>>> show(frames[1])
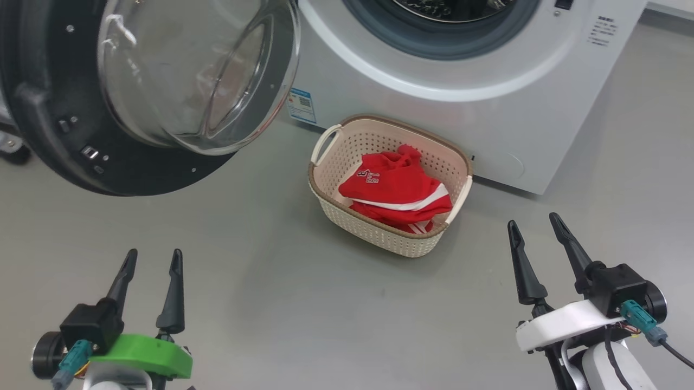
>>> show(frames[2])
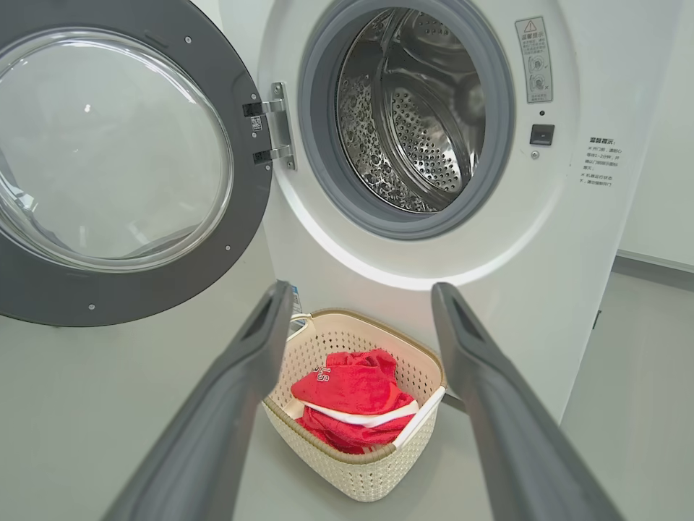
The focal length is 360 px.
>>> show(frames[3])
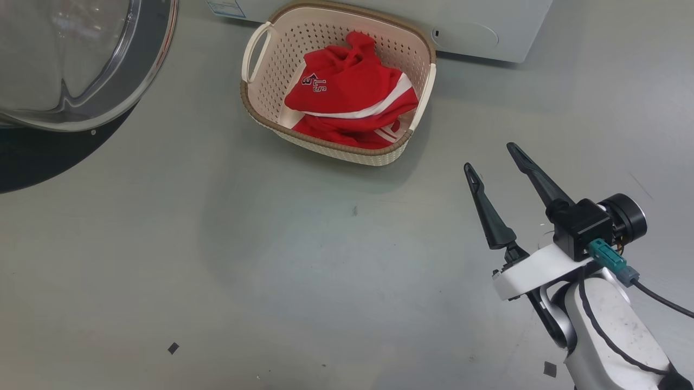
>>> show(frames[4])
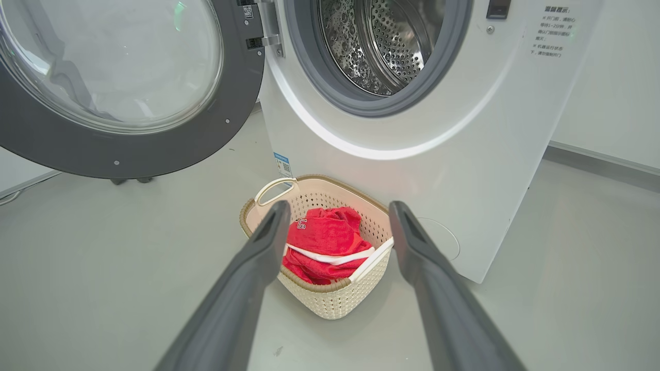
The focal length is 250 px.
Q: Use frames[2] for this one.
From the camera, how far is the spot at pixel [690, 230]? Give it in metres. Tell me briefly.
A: Looks like 0.806 m.
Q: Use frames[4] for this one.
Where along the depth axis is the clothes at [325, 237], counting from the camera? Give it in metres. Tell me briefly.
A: Roughly 0.492 m from the viewpoint.
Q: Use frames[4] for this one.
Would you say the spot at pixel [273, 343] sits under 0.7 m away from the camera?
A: Yes.
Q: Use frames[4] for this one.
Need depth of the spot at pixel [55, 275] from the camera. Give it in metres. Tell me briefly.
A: Maybe 0.617 m.
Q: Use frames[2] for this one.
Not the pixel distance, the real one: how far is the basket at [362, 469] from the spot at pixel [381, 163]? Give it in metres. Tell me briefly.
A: It's about 0.490 m.
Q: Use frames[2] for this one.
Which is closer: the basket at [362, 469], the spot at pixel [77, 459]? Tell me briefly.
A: The basket at [362, 469], by the look of it.
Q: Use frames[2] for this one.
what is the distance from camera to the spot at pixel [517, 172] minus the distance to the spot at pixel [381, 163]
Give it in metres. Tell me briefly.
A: I'd say -0.222 m.
